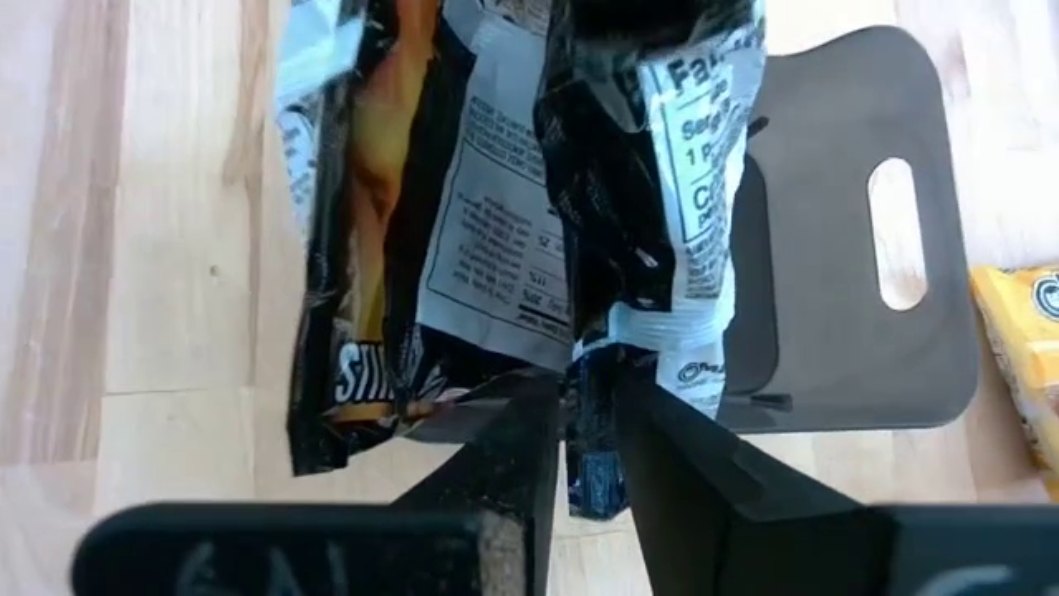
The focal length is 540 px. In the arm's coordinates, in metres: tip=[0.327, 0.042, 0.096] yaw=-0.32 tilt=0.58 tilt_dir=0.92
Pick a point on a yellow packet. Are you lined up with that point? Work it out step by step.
Yellow packet: at (1016, 292)
Going straight down, the gripper lands at: (583, 392)
Error right in the image ≈ 0.254 m
Error up in the image ≈ 0.051 m
Image right, in the arm's axes = (cos(yaw), sin(yaw)) = (cos(-0.32), sin(-0.32)) = (0.949, -0.315)
Image up, in the arm's axes = (-sin(yaw), cos(yaw)) = (0.315, 0.949)
Move = error right × image right + error up × image up = 0.254 × (0.949, -0.315) + 0.051 × (0.315, 0.949) = (0.257, -0.032) m
Target = tip + move = (0.327, 0.042) + (0.257, -0.032) = (0.584, 0.010) m
Distance to move = √(0.257² + (-0.032)²) = 0.259 m
Lined up (within 0.02 m)? 0.259 ≥ 0.02, so no
